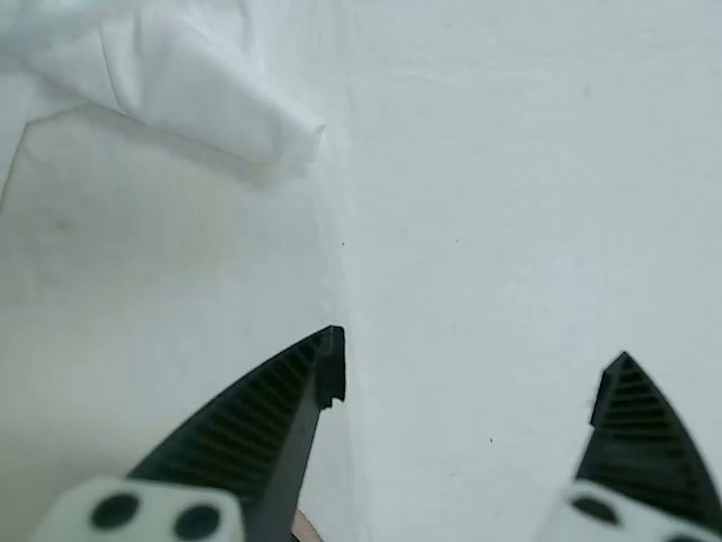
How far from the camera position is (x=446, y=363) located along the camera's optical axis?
0.254m

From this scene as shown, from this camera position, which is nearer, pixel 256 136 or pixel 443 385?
pixel 256 136

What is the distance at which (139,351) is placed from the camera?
0.782ft

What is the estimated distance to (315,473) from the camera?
0.252m

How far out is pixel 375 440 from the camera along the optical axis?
0.835ft

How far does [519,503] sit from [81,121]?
280 millimetres

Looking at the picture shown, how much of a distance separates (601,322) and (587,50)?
0.135 metres

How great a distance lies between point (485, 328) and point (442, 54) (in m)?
0.134

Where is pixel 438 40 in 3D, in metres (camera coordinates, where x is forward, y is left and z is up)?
(0.241, -0.031, 0.109)

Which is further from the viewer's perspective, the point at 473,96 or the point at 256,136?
the point at 473,96

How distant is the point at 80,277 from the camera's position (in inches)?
9.16

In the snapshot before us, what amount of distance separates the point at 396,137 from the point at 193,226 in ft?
0.341

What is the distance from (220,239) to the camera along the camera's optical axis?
9.34 inches

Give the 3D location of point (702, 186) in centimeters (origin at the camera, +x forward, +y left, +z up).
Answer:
(26.1, -16.8, 4.3)

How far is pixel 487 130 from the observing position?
24.7cm

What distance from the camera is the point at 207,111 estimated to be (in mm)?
209

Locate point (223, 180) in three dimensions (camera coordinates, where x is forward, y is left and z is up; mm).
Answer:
(235, 69, 42)

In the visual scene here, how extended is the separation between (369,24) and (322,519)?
241 millimetres

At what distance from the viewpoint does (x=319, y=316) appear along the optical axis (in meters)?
0.246

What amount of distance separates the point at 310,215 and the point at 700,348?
0.213m

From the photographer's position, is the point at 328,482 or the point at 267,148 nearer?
the point at 267,148
